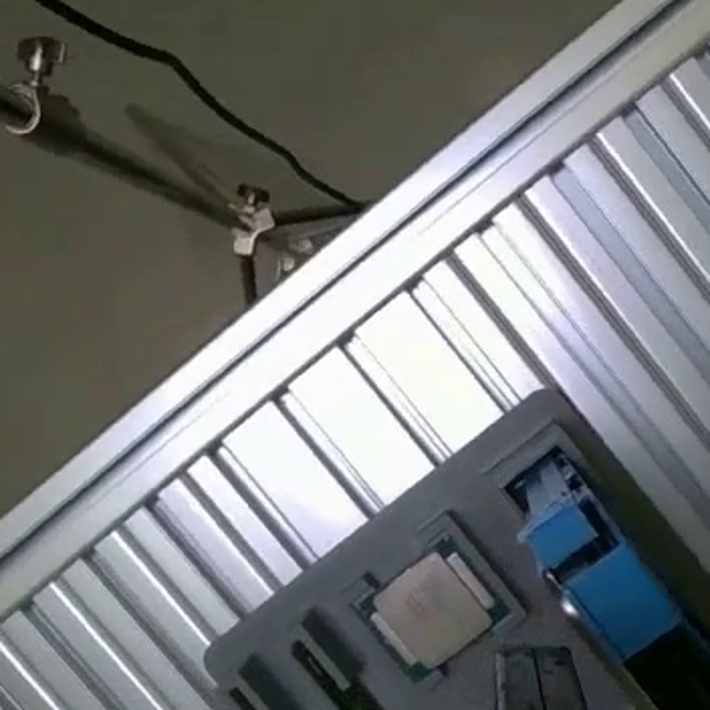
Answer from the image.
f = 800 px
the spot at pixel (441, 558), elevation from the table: 21 millimetres.
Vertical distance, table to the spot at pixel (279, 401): 0 millimetres.
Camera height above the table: 361 millimetres.
